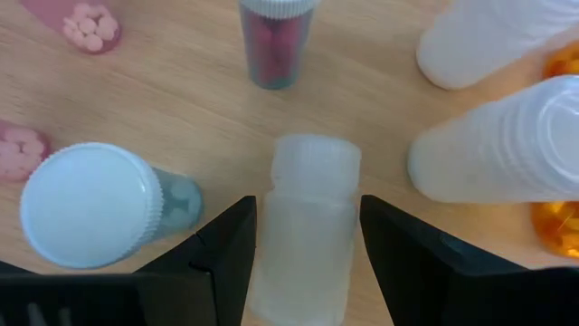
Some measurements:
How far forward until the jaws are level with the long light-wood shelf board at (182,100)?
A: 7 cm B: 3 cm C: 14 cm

B: 3 cm

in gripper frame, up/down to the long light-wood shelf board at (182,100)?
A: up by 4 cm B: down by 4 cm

A: up by 4 cm

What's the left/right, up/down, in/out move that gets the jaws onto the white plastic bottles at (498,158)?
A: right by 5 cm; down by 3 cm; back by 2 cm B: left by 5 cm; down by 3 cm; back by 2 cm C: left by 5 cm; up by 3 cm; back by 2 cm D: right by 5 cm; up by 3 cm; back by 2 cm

D: right by 5 cm; up by 3 cm; back by 2 cm

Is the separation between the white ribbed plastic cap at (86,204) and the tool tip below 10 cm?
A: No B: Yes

B: Yes

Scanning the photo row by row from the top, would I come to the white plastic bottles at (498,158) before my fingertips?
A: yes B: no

A: yes

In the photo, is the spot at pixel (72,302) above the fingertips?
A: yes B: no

B: no

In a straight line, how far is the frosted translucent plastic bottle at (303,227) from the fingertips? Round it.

1 cm

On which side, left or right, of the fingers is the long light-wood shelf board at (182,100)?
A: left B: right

A: left

